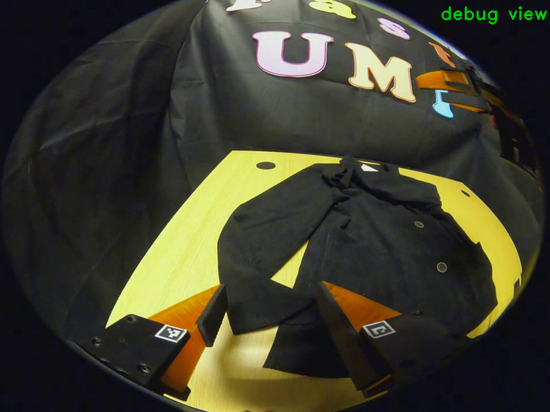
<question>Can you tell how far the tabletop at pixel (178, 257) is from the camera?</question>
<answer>Approximately 8.0 in</answer>
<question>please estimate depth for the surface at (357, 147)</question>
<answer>Approximately 24.7 in</answer>
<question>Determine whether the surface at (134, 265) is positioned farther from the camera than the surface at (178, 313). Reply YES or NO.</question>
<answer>YES</answer>
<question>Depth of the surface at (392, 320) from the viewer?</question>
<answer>Approximately 2.4 in</answer>
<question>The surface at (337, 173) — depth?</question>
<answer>Approximately 14.3 in</answer>
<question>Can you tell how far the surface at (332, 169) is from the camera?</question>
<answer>Approximately 15.1 in</answer>
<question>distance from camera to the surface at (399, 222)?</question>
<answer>Approximately 10.5 in</answer>
